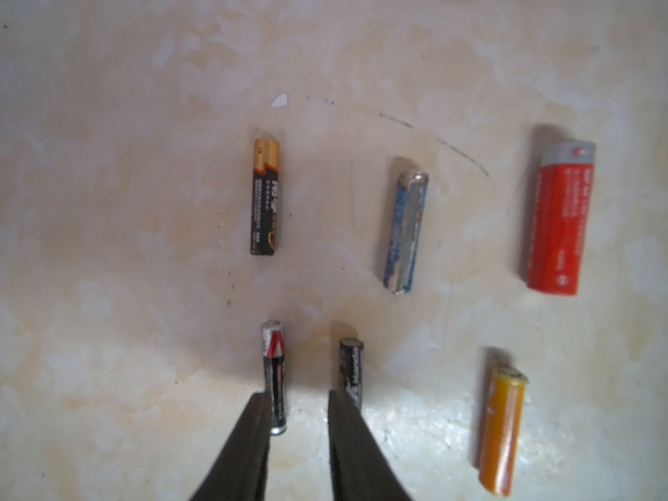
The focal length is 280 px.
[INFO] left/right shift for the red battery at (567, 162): Right 4 in.
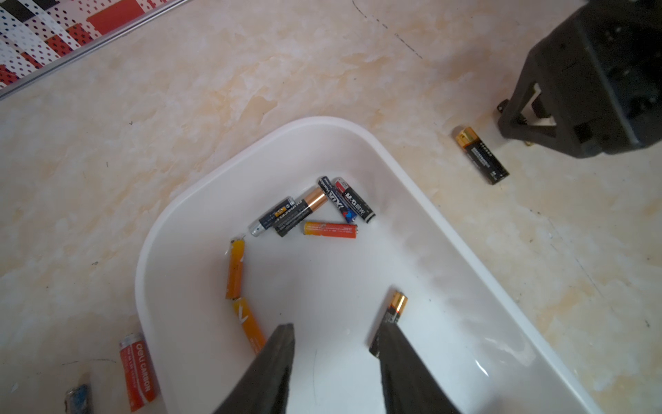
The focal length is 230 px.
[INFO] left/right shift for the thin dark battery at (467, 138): Right 4 in.
